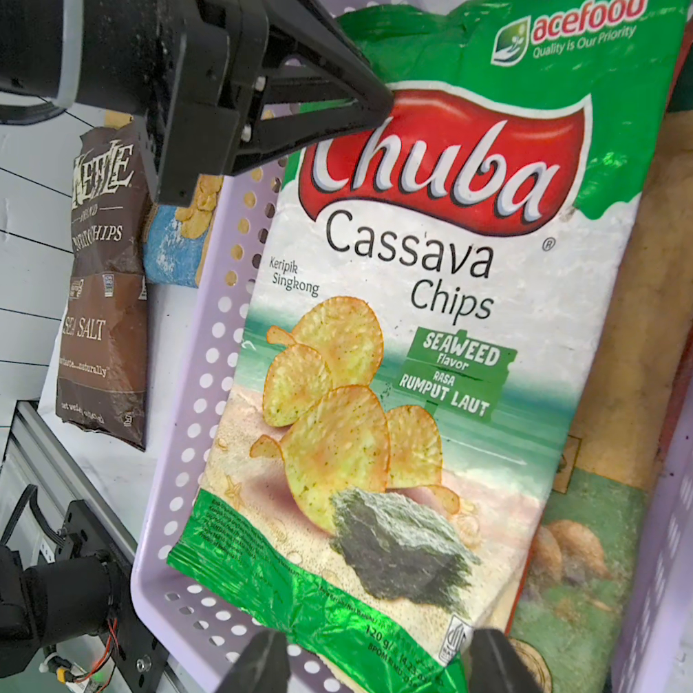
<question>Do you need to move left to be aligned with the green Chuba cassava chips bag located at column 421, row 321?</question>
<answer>Nope</answer>
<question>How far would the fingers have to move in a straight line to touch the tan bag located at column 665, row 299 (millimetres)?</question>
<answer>160 millimetres</answer>
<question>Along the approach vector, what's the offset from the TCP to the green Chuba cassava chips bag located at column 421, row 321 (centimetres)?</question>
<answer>13.0 centimetres</answer>
